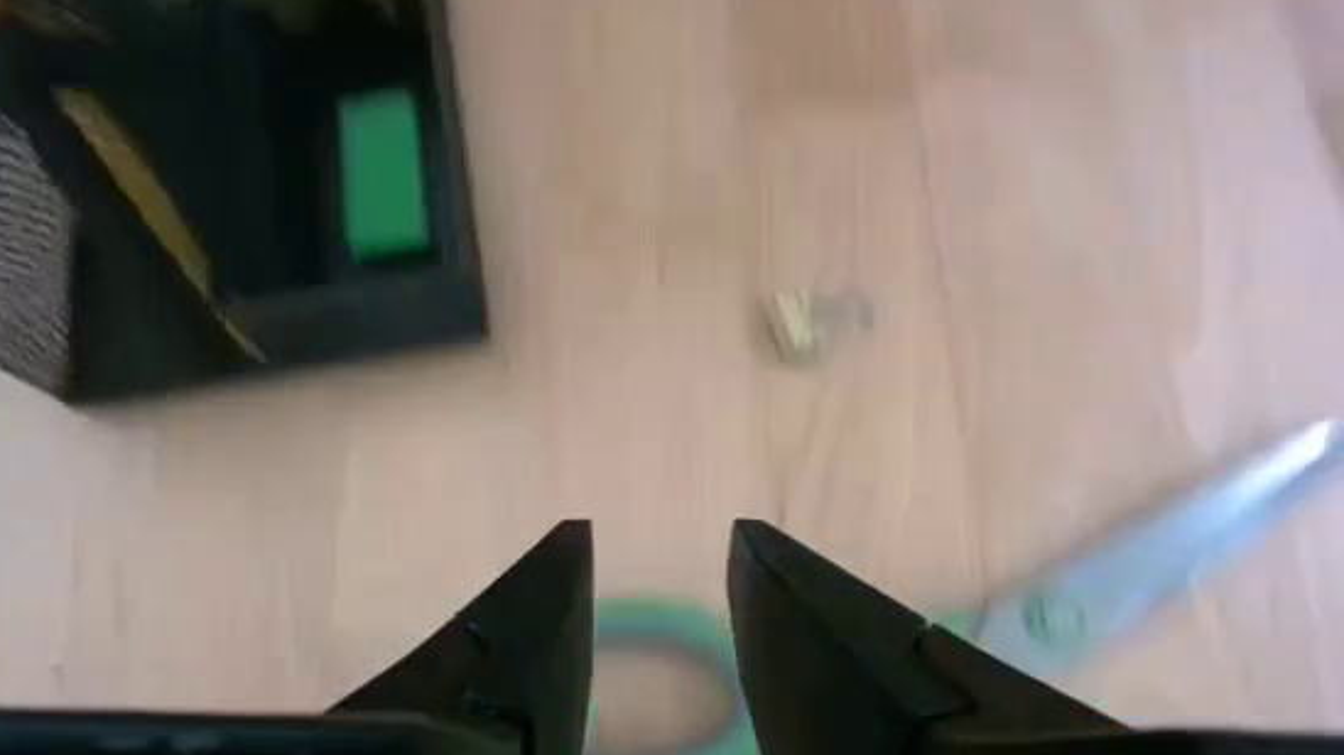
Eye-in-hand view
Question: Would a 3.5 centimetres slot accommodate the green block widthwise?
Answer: Yes.

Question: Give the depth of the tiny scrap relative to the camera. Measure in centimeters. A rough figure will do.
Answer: About 19 centimetres.

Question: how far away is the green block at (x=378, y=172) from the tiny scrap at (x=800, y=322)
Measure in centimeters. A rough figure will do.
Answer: About 11 centimetres.

